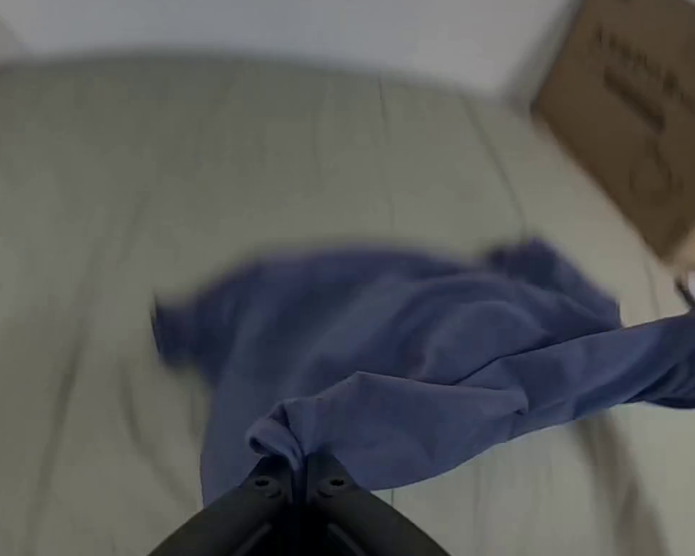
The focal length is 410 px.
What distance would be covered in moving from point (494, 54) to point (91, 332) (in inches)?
40.84

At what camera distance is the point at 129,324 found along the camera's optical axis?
302 mm

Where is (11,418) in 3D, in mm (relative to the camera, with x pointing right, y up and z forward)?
(-247, -106, 220)

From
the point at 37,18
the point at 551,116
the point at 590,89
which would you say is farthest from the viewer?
the point at 551,116

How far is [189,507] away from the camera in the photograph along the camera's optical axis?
22.8cm

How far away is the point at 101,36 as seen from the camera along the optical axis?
0.648 m

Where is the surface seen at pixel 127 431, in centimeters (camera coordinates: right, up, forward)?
(-15.5, -11.1, 24.8)

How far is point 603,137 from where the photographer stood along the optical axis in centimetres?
79.5

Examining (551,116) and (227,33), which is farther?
(551,116)

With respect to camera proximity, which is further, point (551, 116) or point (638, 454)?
point (551, 116)

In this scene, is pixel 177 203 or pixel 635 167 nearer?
pixel 177 203

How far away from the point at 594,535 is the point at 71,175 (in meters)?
0.670

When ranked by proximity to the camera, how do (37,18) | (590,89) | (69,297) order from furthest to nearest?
(590,89), (37,18), (69,297)

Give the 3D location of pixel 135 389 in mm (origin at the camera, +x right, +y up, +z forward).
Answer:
(-158, -85, 270)

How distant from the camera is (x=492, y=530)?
0.269 meters

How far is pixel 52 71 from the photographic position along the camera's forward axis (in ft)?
1.842

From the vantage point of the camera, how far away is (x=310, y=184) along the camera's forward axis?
488 millimetres

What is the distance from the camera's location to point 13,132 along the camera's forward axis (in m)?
0.424

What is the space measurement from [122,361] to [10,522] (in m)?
0.153

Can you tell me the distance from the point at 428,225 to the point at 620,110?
0.650 meters

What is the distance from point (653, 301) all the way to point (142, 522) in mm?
732

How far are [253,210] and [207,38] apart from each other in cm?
55.9

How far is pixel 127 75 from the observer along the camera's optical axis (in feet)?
1.930
